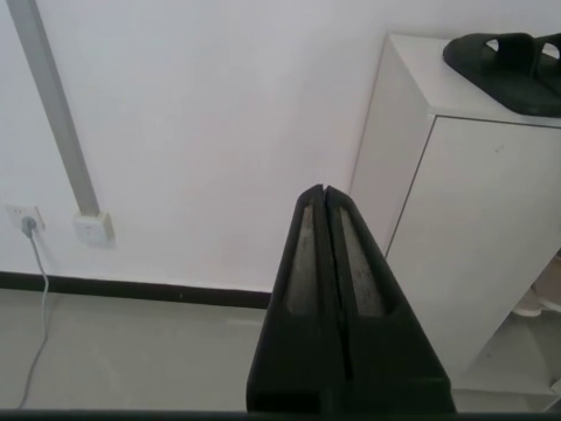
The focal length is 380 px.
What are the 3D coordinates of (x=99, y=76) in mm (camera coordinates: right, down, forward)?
(-278, -207, 593)

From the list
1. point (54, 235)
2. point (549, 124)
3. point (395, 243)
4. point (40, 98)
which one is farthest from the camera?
point (54, 235)

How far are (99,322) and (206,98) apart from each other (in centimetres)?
57.7

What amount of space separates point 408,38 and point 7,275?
0.949 metres

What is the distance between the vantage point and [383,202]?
1.578ft

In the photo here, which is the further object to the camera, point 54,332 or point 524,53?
point 54,332

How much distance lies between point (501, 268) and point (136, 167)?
0.608 metres

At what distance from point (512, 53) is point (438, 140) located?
0.511 feet

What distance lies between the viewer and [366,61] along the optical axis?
0.571 metres

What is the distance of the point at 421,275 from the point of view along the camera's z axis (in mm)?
495

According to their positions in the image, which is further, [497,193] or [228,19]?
[228,19]

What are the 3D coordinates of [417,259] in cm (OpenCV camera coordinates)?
(17.4, 6.1, 47.2)

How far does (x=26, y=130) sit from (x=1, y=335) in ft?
1.568

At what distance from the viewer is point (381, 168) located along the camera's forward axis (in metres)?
0.503

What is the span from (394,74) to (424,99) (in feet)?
0.430

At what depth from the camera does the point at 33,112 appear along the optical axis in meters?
0.629

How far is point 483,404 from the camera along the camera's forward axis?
0.800m

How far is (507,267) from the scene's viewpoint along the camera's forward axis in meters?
0.485

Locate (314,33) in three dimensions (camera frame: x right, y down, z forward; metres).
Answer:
(0.051, -0.258, 0.551)

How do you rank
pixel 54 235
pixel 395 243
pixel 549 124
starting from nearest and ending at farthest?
pixel 549 124, pixel 395 243, pixel 54 235

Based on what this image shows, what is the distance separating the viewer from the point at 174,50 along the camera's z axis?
568mm

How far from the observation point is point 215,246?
31.75 inches

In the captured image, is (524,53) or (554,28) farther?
(554,28)
